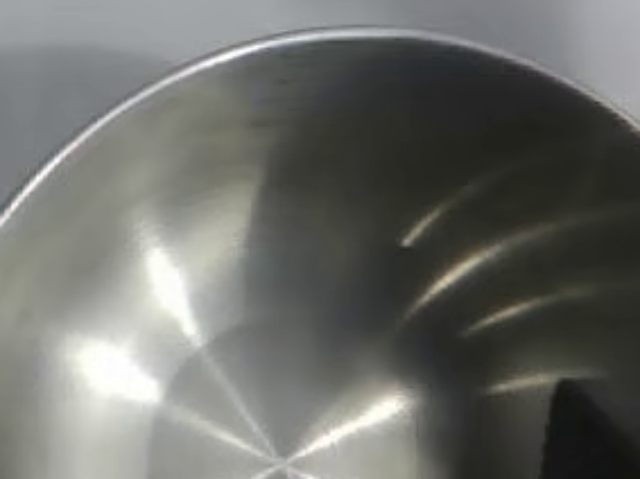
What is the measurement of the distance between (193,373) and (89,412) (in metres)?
0.03

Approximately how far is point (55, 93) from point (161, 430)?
0.10 m

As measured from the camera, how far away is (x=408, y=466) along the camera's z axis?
1.105ft

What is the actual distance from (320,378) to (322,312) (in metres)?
0.02

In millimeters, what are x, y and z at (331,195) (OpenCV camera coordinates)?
(3, -12, 317)

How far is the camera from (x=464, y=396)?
332mm

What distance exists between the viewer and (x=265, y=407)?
33.1 centimetres

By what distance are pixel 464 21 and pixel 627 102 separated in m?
0.06

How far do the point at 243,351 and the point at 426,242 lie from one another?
0.196 ft

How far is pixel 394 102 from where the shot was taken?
0.29 metres

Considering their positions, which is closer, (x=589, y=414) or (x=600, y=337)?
(x=589, y=414)

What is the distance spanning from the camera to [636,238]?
29.9 centimetres

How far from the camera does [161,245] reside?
0.31m

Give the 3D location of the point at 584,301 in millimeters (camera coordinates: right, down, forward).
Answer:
(69, 16, 312)

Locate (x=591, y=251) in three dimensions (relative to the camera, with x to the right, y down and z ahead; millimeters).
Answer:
(70, 3, 307)

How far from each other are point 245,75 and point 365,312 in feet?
0.32

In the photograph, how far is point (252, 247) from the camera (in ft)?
1.07

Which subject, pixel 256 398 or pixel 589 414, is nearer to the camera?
pixel 589 414

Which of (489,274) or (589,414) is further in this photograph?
(489,274)

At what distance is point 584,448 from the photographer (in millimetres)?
111

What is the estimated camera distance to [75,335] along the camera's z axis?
305 millimetres
